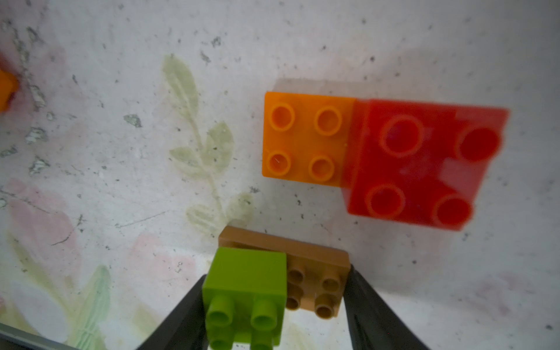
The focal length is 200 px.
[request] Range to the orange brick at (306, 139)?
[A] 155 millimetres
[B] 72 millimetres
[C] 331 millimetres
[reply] B
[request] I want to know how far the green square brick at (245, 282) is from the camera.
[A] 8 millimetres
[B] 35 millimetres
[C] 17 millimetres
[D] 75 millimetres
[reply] D
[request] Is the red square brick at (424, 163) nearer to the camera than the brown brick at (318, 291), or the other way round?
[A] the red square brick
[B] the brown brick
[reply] A
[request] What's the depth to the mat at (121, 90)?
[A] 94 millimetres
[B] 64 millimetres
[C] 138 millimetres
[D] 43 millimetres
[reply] A
